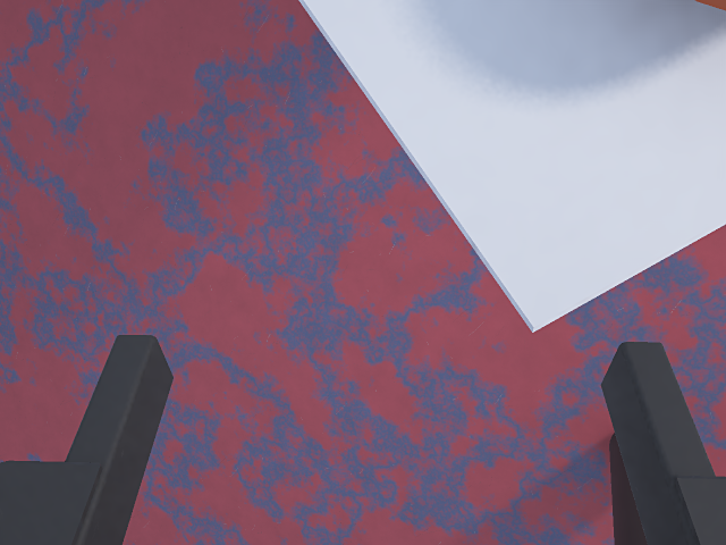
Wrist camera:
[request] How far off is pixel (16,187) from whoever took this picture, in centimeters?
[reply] 128.2 cm
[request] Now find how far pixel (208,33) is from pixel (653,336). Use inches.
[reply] 35.1 in
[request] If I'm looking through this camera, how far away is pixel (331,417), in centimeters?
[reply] 112.9 cm
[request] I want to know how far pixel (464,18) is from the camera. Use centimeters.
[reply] 19.9 cm
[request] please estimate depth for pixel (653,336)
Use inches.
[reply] 35.0 in
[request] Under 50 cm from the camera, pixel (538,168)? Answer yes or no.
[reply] Yes
